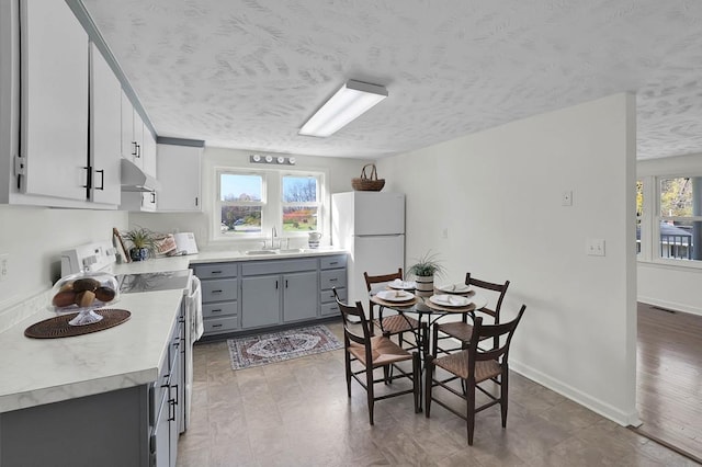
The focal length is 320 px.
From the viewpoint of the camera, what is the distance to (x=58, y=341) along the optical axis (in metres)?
1.24

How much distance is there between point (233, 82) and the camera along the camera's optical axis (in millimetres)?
2143

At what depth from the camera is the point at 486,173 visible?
3.29 meters

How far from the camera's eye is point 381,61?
1.84 meters

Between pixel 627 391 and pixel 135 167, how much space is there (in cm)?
349

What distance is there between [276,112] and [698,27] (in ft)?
8.32

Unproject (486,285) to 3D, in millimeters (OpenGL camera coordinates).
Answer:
(1184, -456, -2836)

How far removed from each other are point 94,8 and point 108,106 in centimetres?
41

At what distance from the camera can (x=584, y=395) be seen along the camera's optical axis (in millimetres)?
2463

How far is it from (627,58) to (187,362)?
10.4 ft

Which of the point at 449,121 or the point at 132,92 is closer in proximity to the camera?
the point at 132,92

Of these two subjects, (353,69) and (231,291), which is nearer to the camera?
(353,69)

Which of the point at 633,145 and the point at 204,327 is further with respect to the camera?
the point at 204,327

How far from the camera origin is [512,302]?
2990 mm

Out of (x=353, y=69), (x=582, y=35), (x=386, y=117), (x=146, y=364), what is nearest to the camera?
(x=146, y=364)

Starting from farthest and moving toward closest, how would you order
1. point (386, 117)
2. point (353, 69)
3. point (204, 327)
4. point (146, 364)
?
point (204, 327) > point (386, 117) > point (353, 69) > point (146, 364)

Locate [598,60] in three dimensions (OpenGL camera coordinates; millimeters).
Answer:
(1366, 954, -1792)

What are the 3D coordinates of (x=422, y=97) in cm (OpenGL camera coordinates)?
(53, 101, -239)

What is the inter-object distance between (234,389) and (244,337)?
1.16m

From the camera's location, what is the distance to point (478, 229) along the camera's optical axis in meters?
3.38

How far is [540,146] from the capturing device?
278 cm

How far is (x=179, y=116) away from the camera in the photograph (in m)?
2.84

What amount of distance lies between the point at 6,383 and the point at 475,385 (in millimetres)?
2077
